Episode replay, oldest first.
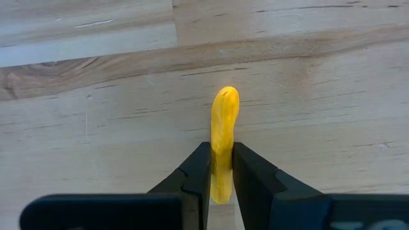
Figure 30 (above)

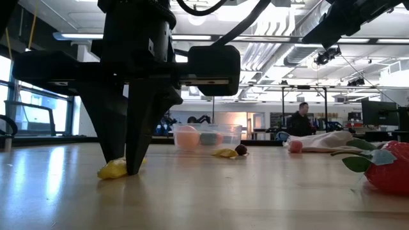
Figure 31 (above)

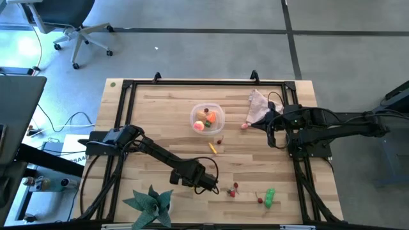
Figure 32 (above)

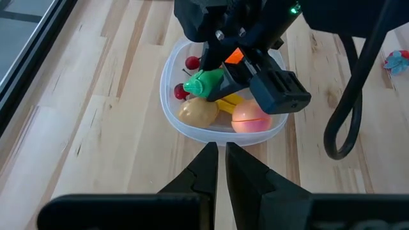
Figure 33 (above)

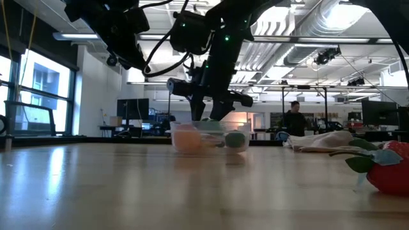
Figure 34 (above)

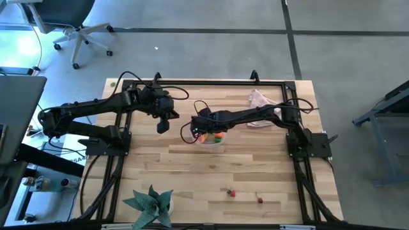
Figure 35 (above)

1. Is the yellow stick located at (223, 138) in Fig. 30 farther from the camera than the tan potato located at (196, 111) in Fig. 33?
nope
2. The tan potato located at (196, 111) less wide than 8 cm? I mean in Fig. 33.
yep
